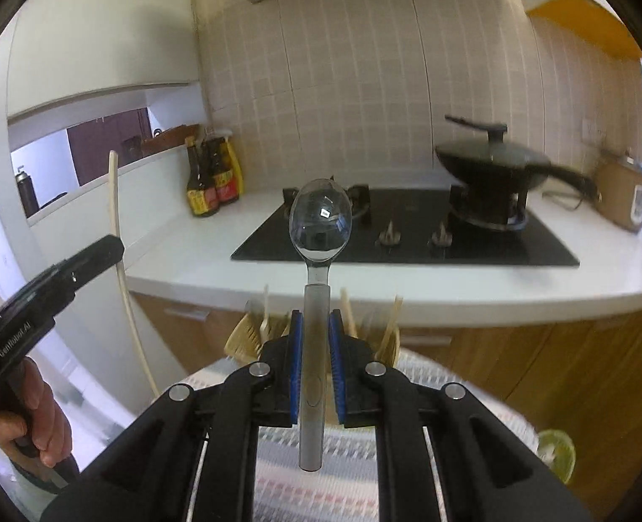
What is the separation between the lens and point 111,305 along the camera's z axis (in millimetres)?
513

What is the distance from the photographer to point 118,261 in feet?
0.411

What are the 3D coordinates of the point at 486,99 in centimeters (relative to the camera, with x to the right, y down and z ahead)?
(54.4, -52.1, 59.0)

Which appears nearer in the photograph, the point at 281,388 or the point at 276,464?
the point at 281,388

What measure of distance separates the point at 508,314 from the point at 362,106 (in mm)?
728

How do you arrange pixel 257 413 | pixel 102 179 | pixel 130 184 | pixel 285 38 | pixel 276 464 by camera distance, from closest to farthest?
pixel 257 413 → pixel 276 464 → pixel 102 179 → pixel 130 184 → pixel 285 38

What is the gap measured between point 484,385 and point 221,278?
608 millimetres

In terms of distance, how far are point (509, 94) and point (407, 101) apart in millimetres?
374

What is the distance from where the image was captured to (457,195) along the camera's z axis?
555 mm

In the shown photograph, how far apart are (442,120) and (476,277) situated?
1.944 feet

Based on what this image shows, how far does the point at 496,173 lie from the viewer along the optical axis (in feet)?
1.299

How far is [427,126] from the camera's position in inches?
27.80

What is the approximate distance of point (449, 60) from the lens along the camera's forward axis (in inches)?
21.95

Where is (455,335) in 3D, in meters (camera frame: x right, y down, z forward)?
(0.228, 0.127, 0.383)

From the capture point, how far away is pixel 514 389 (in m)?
0.441

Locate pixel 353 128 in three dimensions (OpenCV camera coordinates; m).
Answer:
(0.108, -0.437, 0.773)

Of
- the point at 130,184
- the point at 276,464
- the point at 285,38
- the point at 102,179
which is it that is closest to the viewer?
the point at 276,464

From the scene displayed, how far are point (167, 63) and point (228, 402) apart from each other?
100.2cm

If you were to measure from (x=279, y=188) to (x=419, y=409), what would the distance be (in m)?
0.955

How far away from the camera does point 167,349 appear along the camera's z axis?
0.705 meters

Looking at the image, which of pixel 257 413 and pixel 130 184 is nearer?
pixel 257 413

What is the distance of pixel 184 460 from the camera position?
0.048 metres

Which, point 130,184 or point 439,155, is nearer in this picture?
point 439,155
